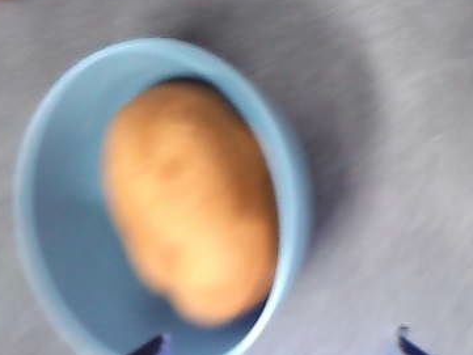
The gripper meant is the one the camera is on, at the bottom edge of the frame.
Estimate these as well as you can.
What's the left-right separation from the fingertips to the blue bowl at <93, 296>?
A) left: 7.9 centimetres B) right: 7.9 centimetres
A
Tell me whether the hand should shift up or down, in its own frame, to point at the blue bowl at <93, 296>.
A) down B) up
A
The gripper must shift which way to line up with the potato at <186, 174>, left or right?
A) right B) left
B
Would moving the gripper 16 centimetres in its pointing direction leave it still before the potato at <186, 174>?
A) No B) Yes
A
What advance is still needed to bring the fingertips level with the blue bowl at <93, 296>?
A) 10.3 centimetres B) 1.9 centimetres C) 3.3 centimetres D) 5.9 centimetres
A
